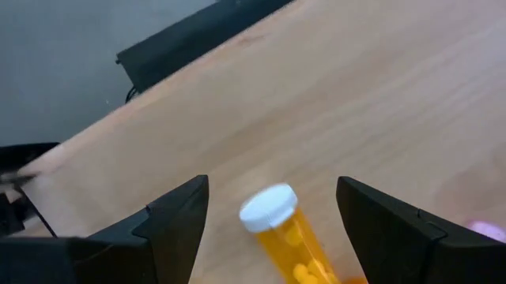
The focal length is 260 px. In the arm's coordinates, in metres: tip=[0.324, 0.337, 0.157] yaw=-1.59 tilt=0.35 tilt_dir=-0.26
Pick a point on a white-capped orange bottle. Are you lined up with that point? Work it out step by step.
White-capped orange bottle: pixel (271, 215)
Spot straight below the gripper: (274, 184)
Offset right in the image ≈ -0.003 m
Offset up in the image ≈ -0.011 m
Image right, in the arm's axes = (cos(yaw), sin(yaw)) = (cos(-1.59), sin(-1.59)) = (-0.019, -1.000)
Image up, in the arm's axes = (-sin(yaw), cos(yaw)) = (1.000, -0.019)
Move = offset right × image right + offset up × image up = -0.003 × (-0.019, -1.000) + (-0.011) × (1.000, -0.019) = (-0.011, 0.003) m
New position = tip + move = (0.324, 0.337) + (-0.011, 0.003) = (0.313, 0.340) m
Length of the move = √((-0.011)² + 0.003²) = 0.011 m
Lined up (within 0.02 m)? 0.011 < 0.02, so yes
